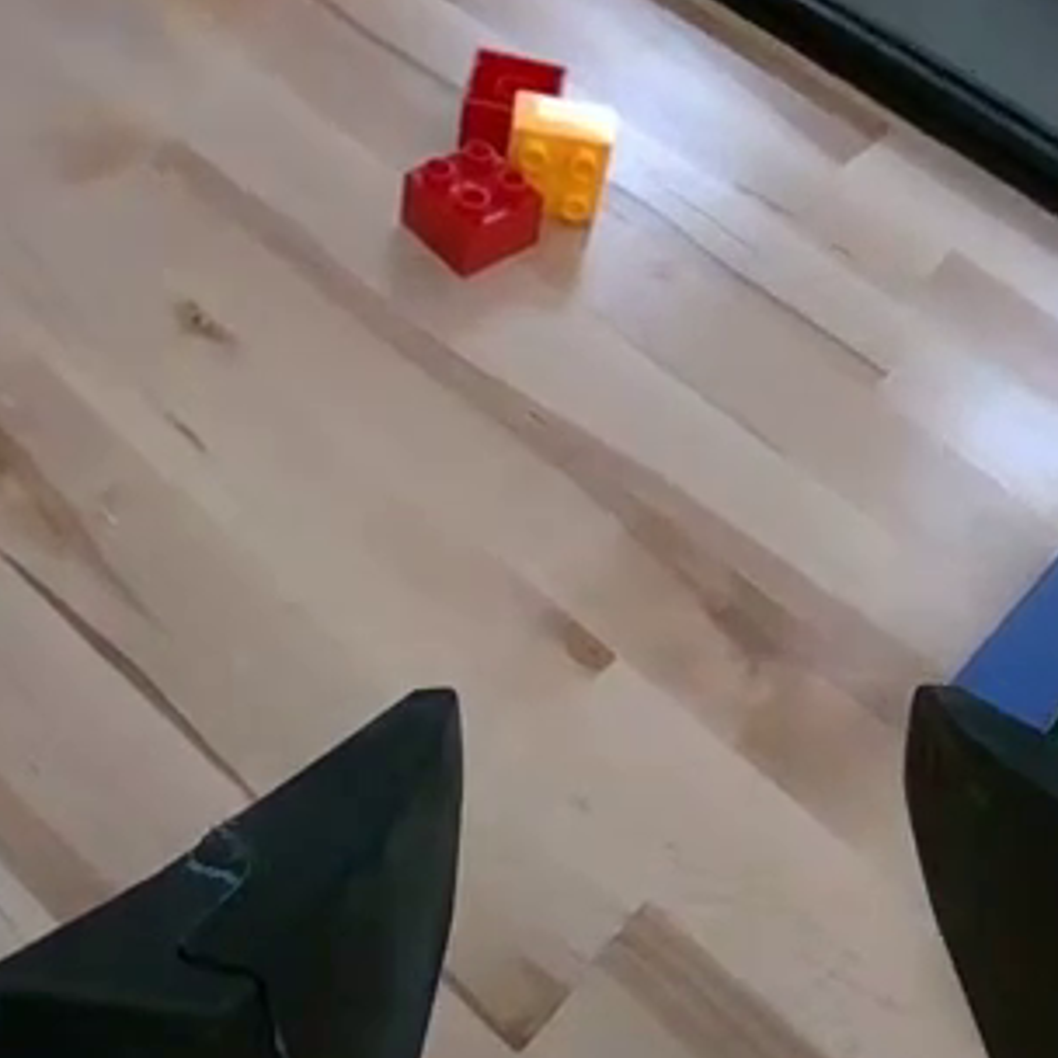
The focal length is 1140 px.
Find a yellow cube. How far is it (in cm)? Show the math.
Position in the image: (565, 130)
Edge pixels: (547, 214), (569, 101)
Size in pixels = sqrt((569 - 547)^2 + (214 - 101)^2) = 115 px
Physical size: about 3.5 cm
Depth = focal length * physical size / size in pixels = 1140 * 3.5 / 115 = 34.7 cm
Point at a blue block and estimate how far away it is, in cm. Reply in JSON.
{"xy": [1031, 666], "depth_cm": 29.3}
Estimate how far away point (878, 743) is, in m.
0.289
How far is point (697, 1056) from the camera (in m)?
0.238
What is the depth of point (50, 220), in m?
0.335
